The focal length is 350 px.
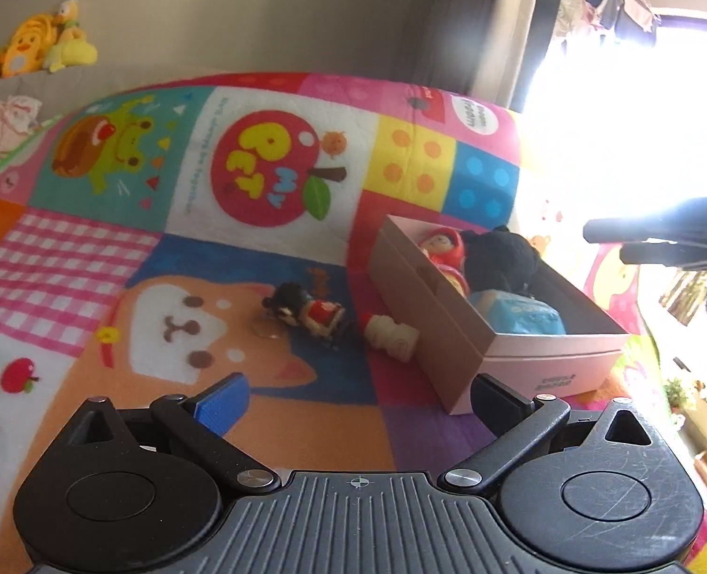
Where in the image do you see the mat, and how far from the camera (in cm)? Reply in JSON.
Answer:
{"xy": [75, 244], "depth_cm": 27.3}

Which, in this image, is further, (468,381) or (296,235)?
(296,235)

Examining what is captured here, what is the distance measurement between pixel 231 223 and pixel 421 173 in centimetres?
22.0

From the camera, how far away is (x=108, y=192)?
309 millimetres

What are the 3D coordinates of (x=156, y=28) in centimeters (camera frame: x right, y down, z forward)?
(-67.5, -88.5, 81.1)

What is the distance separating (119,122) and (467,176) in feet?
1.409

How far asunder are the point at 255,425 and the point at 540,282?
1.151ft

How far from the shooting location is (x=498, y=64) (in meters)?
0.563

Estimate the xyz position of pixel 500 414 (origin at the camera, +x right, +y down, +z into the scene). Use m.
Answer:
(0.049, 0.043, 0.106)

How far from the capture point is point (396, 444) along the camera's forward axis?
0.629ft

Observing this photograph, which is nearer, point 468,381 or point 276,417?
point 276,417

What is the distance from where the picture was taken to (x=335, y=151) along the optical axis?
1.200 ft

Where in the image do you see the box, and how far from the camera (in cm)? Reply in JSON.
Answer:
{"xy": [452, 352], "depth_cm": 22.7}

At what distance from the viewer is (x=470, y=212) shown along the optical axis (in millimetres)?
415

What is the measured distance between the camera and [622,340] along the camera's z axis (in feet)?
0.834

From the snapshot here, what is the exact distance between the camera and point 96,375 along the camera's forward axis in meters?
0.166

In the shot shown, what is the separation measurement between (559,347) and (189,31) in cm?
130.9

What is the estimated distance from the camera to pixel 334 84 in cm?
38.9

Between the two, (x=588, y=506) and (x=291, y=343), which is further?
(x=291, y=343)
